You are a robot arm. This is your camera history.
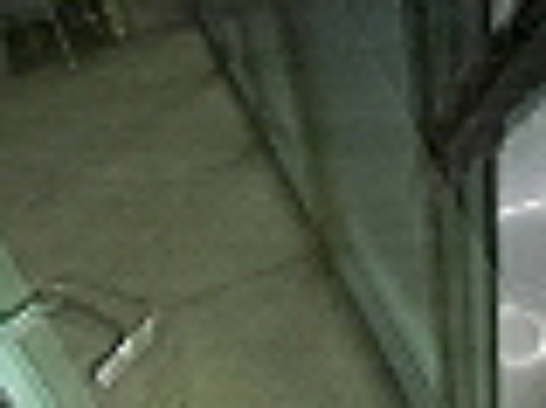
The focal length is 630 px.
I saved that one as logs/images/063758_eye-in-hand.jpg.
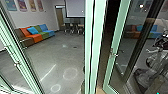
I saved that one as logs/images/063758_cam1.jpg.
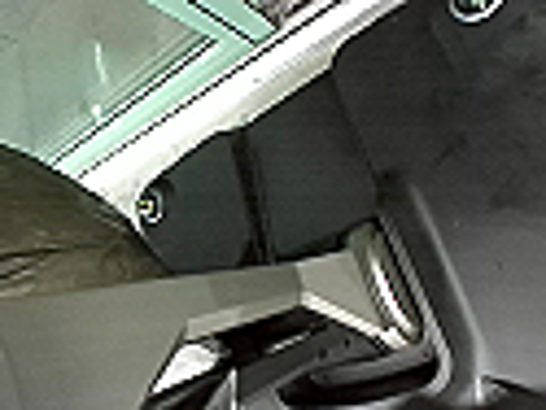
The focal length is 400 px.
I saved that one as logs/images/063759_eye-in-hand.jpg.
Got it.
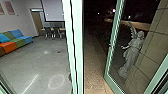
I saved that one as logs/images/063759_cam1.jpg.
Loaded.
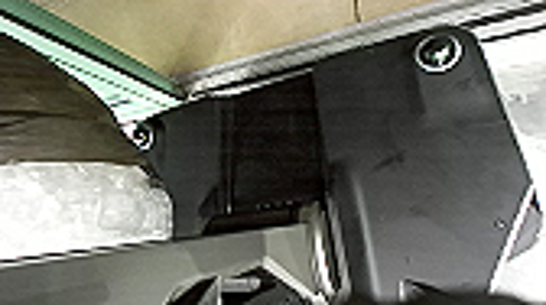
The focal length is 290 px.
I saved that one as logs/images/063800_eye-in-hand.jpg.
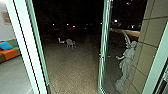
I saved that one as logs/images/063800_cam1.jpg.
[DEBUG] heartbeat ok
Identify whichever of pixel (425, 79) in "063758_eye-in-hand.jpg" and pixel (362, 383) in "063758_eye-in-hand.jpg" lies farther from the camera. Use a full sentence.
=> Between pixel (425, 79) in "063758_eye-in-hand.jpg" and pixel (362, 383) in "063758_eye-in-hand.jpg", the one lying at greater depth is pixel (362, 383) in "063758_eye-in-hand.jpg".
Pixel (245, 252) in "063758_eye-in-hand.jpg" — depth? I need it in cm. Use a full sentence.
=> The camera is separated from pixel (245, 252) in "063758_eye-in-hand.jpg" by 225 cm.
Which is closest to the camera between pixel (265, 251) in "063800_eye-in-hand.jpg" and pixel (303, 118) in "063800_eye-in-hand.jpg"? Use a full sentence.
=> Of pixel (265, 251) in "063800_eye-in-hand.jpg" and pixel (303, 118) in "063800_eye-in-hand.jpg", the shallower in depth is pixel (265, 251) in "063800_eye-in-hand.jpg".
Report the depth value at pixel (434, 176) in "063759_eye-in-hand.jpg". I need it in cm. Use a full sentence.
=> The camera depth at pixel (434, 176) in "063759_eye-in-hand.jpg" is 41 cm.
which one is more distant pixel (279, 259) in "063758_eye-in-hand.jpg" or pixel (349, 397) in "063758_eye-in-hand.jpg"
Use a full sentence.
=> Given pixel (279, 259) in "063758_eye-in-hand.jpg" and pixel (349, 397) in "063758_eye-in-hand.jpg", the farther one from the lens is pixel (279, 259) in "063758_eye-in-hand.jpg".
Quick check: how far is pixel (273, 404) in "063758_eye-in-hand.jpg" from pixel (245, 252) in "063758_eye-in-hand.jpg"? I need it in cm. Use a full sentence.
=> In the real scene, pixel (273, 404) in "063758_eye-in-hand.jpg" and pixel (245, 252) in "063758_eye-in-hand.jpg" are separated by 64 cm, point to point.
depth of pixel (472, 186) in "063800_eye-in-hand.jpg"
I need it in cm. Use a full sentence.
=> From where the picture was taken, pixel (472, 186) in "063800_eye-in-hand.jpg" is about 37 cm away.
